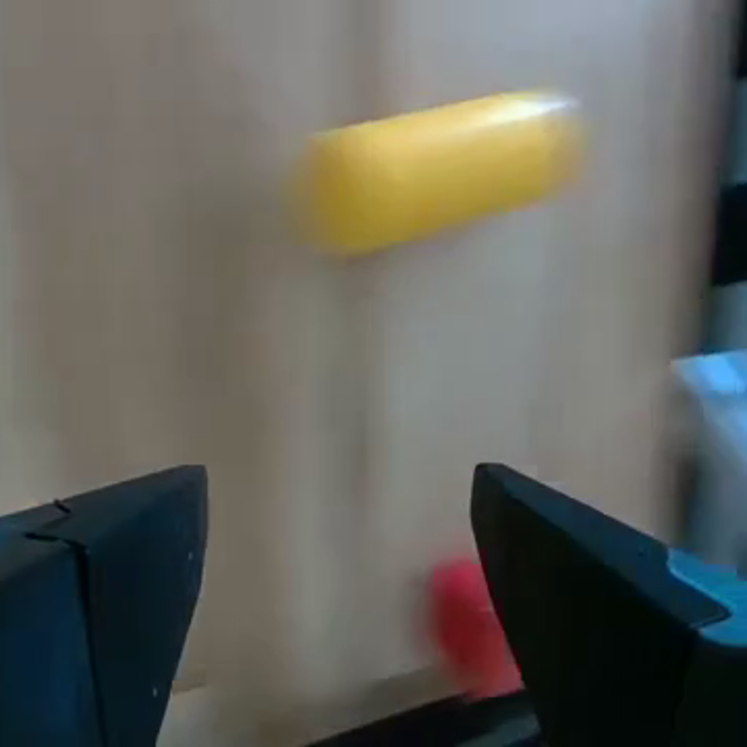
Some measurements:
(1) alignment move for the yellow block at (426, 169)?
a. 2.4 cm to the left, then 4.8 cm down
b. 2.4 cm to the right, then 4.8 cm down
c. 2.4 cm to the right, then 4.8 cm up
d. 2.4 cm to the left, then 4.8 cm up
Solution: c. 2.4 cm to the right, then 4.8 cm up
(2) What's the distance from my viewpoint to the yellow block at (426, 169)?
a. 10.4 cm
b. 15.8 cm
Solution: b. 15.8 cm
